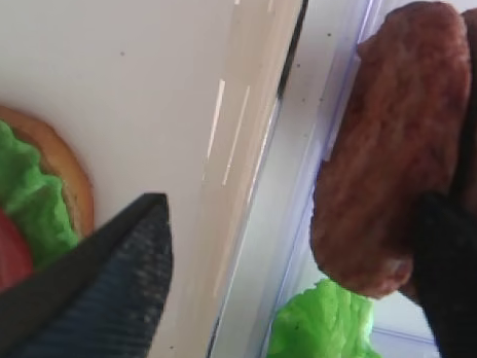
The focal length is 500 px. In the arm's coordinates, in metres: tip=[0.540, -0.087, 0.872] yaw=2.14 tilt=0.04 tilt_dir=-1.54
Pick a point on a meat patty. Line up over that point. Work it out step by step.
Meat patty: pixel (396, 151)
Going straight down, the gripper lands at: (299, 106)
Gap right in the picture ≈ 0.025 m
Gap up in the picture ≈ 0.018 m, ignoring height (the point only appears below the landing spot because of the viewpoint)
Picture right, in the arm's axes = (cos(yaw), sin(yaw)) = (cos(2.14), sin(2.14)) = (-0.539, 0.842)
Picture up, in the arm's axes = (-sin(yaw), cos(yaw)) = (-0.842, -0.539)
Move = gap right · picture right + gap up · picture up = 0.025 · (-0.539, 0.842) + 0.018 · (-0.842, -0.539) = (-0.029, 0.011) m
New position = tip + move = (0.540, -0.087) + (-0.029, 0.011) = (0.511, -0.076) m
Distance to move = √((-0.029)² + 0.011²) = 0.031 m
Already lined up (within 0.02 m)? 0.031 ≥ 0.02, so no
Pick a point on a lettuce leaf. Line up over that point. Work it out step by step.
Lettuce leaf: pixel (0, 164)
Going straight down, the gripper lands at: (299, 106)
Gap right in the picture ≈ -0.113 m
Gap up in the picture ≈ -0.015 m
Picture right, in the arm's axes = (cos(yaw), sin(yaw)) = (cos(2.14), sin(2.14)) = (-0.539, 0.842)
Picture up, in the arm's axes = (-sin(yaw), cos(yaw)) = (-0.842, -0.539)
Move = gap right · picture right + gap up · picture up = -0.113 · (-0.539, 0.842) + (-0.015) · (-0.842, -0.539) = (0.074, -0.087) m
New position = tip + move = (0.540, -0.087) + (0.074, -0.087) = (0.614, -0.174) m
Distance to move = √(0.074² + (-0.087)²) = 0.114 m
Already lined up (within 0.02 m)? 0.114 ≥ 0.02, so no
